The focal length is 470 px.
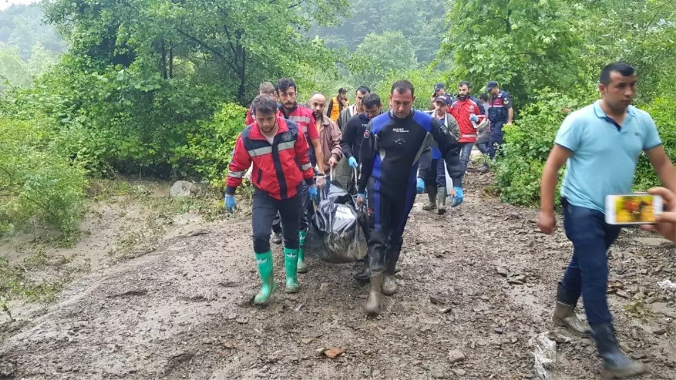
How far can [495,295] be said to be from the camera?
13.8ft

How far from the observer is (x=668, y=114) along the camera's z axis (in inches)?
243

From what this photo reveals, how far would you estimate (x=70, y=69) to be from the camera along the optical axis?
37.2 ft

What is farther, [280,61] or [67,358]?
[280,61]

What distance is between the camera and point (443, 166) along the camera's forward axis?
21.5 feet

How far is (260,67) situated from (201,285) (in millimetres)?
6929

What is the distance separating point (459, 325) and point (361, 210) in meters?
1.31

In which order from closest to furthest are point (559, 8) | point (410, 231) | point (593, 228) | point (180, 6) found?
point (593, 228) < point (410, 231) < point (180, 6) < point (559, 8)

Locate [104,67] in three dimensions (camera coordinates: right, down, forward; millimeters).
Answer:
(-5736, -3013, 11484)

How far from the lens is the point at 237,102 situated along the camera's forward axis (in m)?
10.4

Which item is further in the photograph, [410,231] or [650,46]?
[650,46]

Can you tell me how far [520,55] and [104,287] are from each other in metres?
9.57

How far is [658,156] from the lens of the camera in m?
2.82

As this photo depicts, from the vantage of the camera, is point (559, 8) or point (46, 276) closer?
point (46, 276)

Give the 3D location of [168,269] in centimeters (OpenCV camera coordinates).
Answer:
(-190, 89, 526)

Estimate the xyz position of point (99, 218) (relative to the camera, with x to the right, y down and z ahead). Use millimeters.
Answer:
(-3755, 444, 7375)

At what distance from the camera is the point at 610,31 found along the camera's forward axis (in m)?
8.88

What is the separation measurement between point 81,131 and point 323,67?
17.8 feet

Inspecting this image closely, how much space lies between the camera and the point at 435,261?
16.7 ft

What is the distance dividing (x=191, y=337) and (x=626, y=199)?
3126mm

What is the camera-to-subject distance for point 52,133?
8359mm

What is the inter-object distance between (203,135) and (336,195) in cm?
545

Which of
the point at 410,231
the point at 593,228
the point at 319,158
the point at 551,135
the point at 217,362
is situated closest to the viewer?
the point at 593,228
